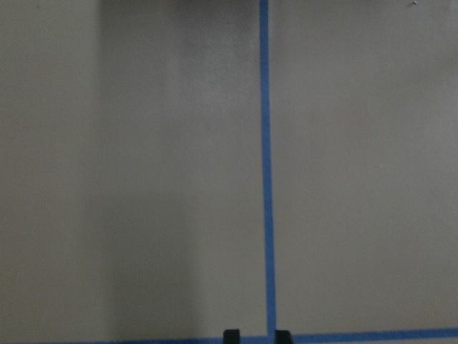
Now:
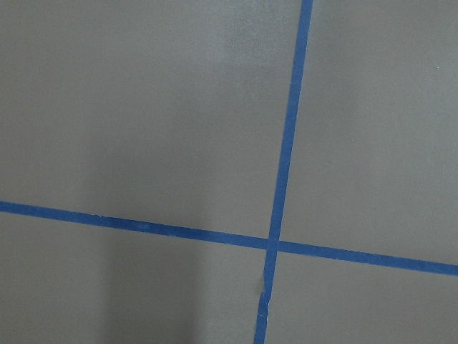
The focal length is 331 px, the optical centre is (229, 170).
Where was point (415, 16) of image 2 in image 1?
[353, 128]
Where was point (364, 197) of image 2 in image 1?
[342, 284]
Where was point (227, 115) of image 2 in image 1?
[216, 232]
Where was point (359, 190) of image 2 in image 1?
[336, 278]
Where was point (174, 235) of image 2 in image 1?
out of view
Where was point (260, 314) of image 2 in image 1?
out of view
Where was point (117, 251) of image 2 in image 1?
out of view
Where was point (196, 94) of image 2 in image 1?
[187, 219]
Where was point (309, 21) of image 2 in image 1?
[270, 145]
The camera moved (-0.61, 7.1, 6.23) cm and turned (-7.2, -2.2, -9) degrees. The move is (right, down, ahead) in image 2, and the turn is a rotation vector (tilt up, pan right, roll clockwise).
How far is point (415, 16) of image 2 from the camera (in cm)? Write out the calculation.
Match in image 1: (353, 128)
Lens distortion: small
Without the rotation = (353, 128) rotated by (7.2, 2.2, 9) degrees = (379, 106)
Disparity in y = 106 − 16 = 90 px
Pixels from centre = 106 − 170 = -64 px
Depth = (focal length × move down − pixels from centre × move ahead) / disparity = (331 × 7.1 − (-64) × 6.23) / 90 = (2350.1 − (-398.72)) / 90 = 2748.82 / 90 = 30.5 cm
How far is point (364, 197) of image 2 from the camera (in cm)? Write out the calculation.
Match in image 1: (342, 284)
Lens distortion: small
Without the rotation = (342, 284) rotated by (7.2, 2.2, 9) degrees = (336, 257)
Disparity in y = 257 − 197 = 60 px
Pixels from centre = 257 − 170 = 87 px
Depth = (focal length × move down − pixels from centre × move ahead) / disparity = (331 × 7.1 − 87 × 6.23) / 60 = (2350.1 − 542.01) / 60 = 1808.09 / 60 = 30.1 cm
